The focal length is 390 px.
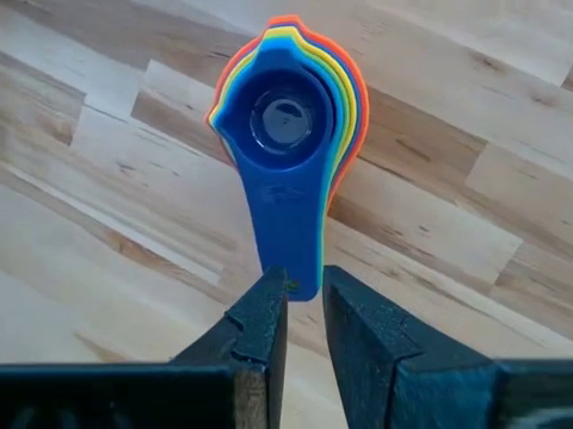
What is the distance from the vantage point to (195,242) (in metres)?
0.291

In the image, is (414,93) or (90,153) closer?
(414,93)

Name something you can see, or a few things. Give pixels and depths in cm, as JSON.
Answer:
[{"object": "nested measuring cups", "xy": [289, 119], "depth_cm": 20.5}]

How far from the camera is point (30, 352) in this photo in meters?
0.338

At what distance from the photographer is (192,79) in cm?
27.0

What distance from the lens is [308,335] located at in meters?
0.286

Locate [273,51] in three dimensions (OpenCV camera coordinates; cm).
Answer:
(-0.6, -8.0, 18.9)

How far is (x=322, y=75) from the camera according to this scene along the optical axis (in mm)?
189

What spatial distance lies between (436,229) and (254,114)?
0.142m

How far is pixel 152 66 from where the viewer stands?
0.274 meters

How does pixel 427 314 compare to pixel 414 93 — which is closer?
pixel 414 93

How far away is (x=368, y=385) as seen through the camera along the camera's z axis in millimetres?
71

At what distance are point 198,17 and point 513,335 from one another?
302 mm

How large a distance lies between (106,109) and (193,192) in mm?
92

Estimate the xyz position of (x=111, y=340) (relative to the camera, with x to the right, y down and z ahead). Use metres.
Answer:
(-0.148, 0.107, 0.320)

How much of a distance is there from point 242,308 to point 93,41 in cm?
28.3

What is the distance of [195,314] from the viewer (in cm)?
30.1
